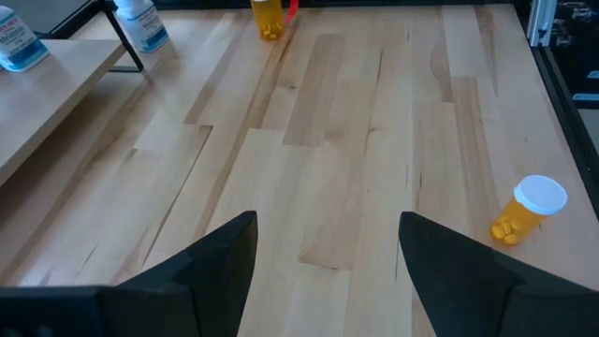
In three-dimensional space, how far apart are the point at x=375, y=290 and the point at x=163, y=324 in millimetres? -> 205 millimeters.
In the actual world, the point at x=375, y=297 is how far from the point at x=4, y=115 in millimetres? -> 434 millimeters.
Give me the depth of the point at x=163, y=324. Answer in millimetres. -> 49 millimeters.
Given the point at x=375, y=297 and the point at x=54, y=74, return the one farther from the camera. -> The point at x=54, y=74.
